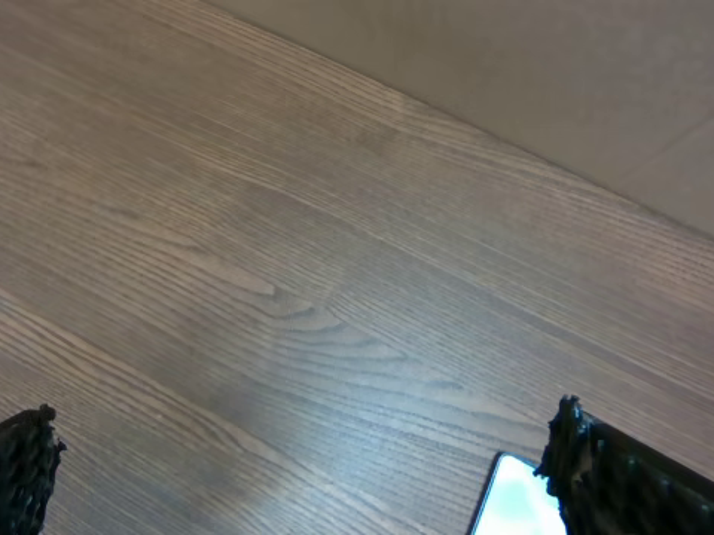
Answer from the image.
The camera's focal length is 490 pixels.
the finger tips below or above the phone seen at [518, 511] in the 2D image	above
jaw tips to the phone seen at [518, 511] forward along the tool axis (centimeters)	19.4
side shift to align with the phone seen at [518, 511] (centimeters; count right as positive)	18.9
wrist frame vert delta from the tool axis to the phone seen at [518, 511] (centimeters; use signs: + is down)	27.9
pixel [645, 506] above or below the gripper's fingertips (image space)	below
